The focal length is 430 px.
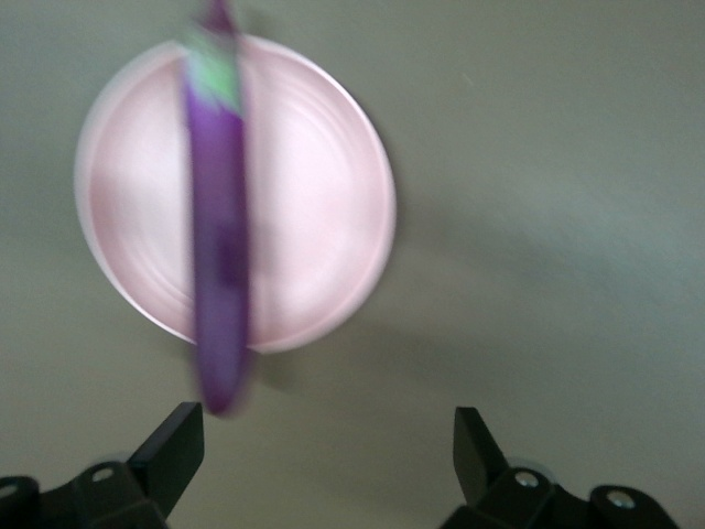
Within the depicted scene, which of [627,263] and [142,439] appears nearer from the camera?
[627,263]

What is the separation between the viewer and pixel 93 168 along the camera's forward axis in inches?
10.42

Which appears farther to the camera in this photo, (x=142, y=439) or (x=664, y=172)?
(x=142, y=439)

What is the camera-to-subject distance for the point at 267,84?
0.871 feet

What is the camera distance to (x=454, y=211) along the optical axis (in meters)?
0.299

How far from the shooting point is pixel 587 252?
12.13 inches

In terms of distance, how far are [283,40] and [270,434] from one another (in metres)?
0.289

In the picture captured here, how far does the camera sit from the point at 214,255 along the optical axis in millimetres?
246

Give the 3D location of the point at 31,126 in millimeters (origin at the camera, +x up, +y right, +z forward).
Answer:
(96, -217, 283)

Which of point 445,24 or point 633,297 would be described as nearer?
point 445,24

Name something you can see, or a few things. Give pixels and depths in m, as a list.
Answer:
- plate (320,211): 0.291 m

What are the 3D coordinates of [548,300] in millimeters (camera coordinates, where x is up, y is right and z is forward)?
(-23, 143, 317)

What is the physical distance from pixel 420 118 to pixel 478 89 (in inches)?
1.66

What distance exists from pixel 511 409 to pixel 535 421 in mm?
24

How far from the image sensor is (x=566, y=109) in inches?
11.16

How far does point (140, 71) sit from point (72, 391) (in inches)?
9.70

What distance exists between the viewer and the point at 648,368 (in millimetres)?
332

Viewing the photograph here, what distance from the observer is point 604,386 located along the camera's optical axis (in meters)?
0.336
